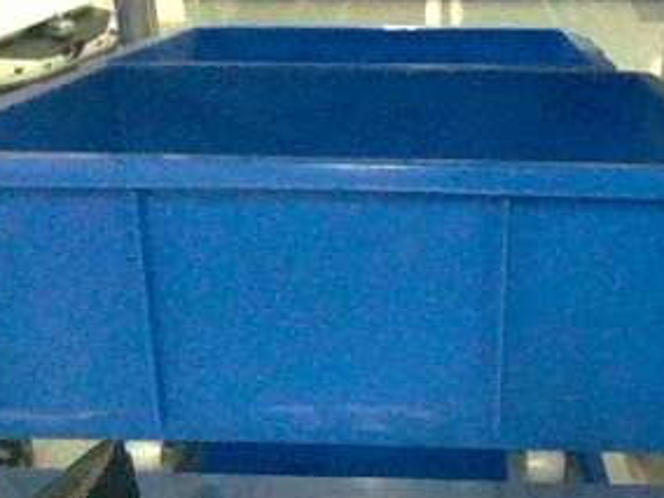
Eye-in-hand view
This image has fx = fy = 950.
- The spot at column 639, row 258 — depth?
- 471 mm.
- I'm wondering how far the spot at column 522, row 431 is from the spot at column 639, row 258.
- 120 mm.
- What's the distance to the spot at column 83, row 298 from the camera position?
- 524 mm.
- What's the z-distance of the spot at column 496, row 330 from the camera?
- 496 mm.
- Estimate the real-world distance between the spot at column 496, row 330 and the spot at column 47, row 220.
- 240 mm.
